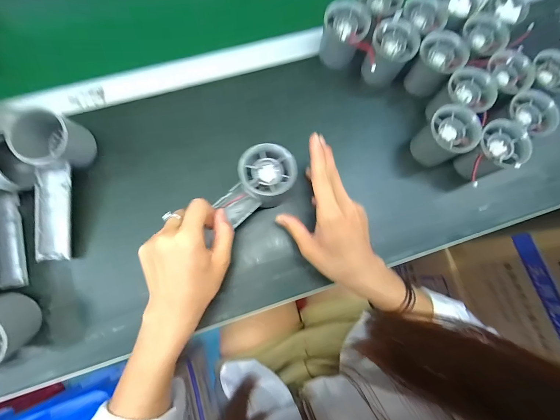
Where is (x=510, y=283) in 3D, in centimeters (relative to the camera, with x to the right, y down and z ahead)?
(42.5, 13.6, 47.2)

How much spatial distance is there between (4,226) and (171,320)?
21.9cm

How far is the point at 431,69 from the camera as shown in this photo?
1.022 feet

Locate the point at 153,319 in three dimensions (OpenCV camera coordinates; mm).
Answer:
(-114, 99, 232)

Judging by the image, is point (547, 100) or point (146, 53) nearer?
point (547, 100)

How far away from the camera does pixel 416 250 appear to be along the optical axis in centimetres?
38.8

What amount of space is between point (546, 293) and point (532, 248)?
8.0 cm

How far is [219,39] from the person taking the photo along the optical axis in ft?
2.605

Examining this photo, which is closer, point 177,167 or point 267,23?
point 177,167

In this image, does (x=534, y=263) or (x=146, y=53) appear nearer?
(x=534, y=263)

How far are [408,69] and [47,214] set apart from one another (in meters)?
0.464

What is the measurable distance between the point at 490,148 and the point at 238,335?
1.452 feet

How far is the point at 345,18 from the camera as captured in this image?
0.322m

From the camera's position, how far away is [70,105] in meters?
0.327

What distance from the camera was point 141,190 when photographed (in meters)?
0.455

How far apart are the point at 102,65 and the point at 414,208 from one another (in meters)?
0.859

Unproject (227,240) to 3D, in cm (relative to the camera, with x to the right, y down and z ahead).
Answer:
(-5.1, 3.0, 24.9)

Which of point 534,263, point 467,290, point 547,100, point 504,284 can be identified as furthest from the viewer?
point 467,290

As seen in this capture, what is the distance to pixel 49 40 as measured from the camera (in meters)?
0.633

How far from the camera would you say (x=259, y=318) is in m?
0.447

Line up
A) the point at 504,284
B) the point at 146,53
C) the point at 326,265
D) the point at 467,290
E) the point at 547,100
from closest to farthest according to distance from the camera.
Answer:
the point at 326,265, the point at 547,100, the point at 504,284, the point at 467,290, the point at 146,53

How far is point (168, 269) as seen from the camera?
219 mm

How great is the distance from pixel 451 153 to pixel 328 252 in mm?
185
